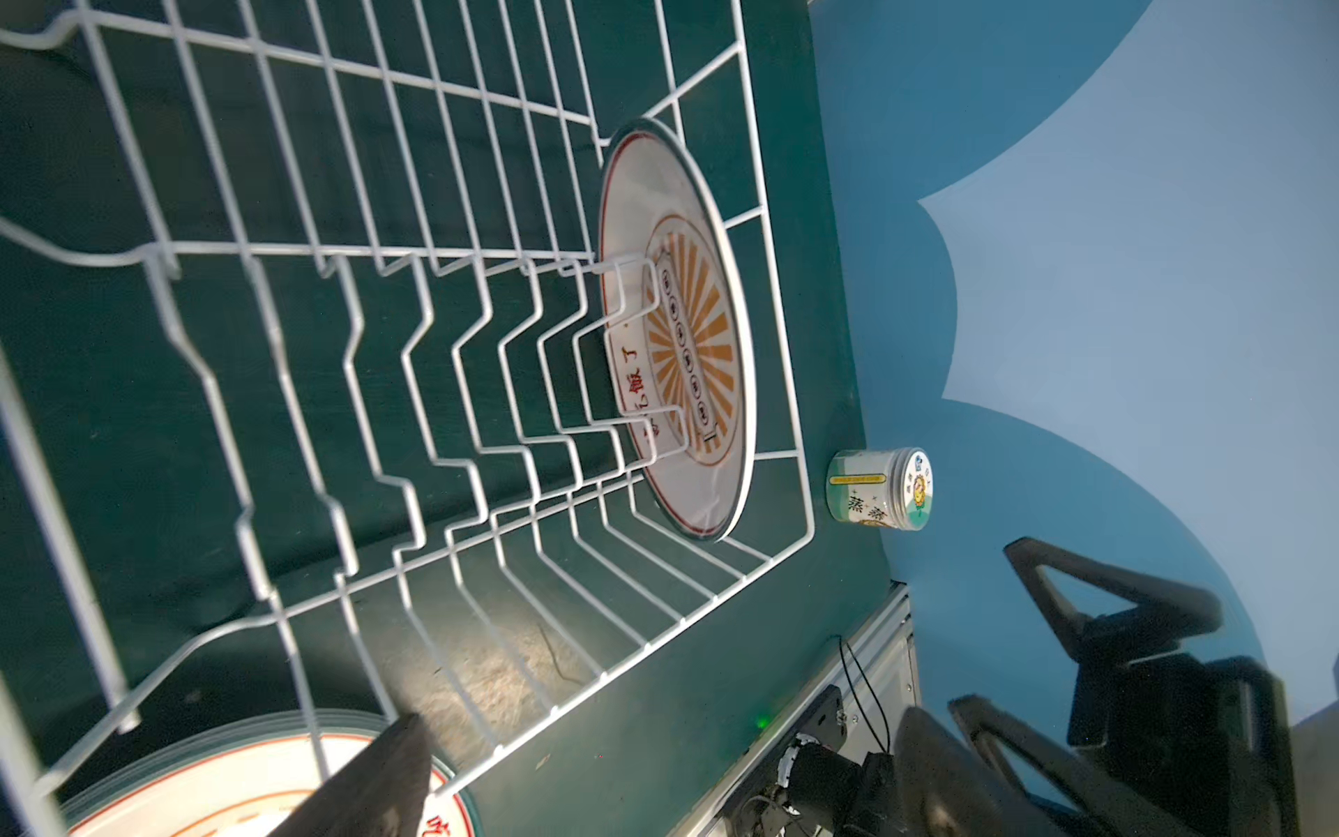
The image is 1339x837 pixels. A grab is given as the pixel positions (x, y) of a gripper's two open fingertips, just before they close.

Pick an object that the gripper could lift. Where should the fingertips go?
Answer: [[271, 740], [346, 699]]

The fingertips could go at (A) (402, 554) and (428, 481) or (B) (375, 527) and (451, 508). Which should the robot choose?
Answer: B

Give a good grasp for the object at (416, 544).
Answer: [[388, 522], [437, 505]]

